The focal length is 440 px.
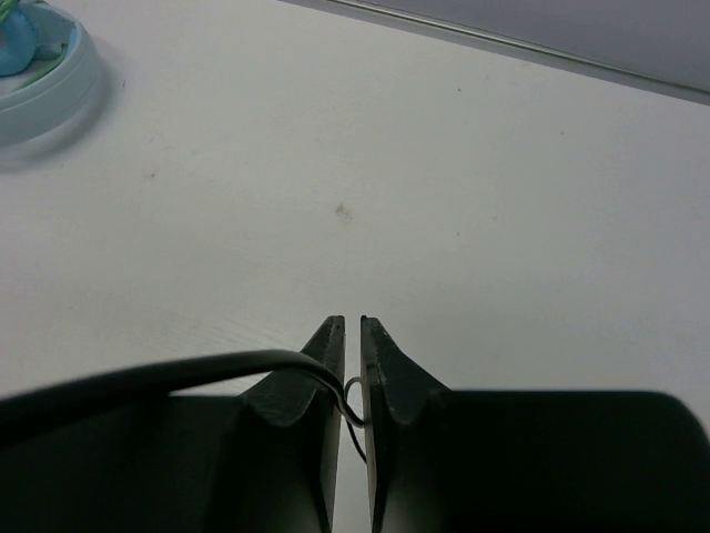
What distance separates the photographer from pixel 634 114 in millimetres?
456

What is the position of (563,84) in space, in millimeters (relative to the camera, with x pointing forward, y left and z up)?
(475, -232, 197)

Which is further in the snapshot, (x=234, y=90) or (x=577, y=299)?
(x=234, y=90)

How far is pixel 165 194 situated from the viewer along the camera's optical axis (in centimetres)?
42.1

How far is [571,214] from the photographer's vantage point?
1.331ft

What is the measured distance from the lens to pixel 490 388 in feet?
1.114

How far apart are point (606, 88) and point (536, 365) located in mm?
328

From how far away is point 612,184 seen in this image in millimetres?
420

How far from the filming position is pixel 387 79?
0.482m

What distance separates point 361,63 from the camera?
492 mm

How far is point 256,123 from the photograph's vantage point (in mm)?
456

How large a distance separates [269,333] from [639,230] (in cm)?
34.6

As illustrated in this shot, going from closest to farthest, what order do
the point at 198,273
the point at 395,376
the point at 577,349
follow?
the point at 395,376, the point at 577,349, the point at 198,273

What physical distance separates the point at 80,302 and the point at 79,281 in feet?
0.068

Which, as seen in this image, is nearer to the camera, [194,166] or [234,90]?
[194,166]

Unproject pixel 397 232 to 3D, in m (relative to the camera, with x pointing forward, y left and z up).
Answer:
(0.400, -0.042, 0.029)

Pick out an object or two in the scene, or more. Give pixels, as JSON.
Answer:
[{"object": "thin black cable", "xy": [166, 378]}]

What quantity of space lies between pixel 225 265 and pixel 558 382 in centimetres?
29.3
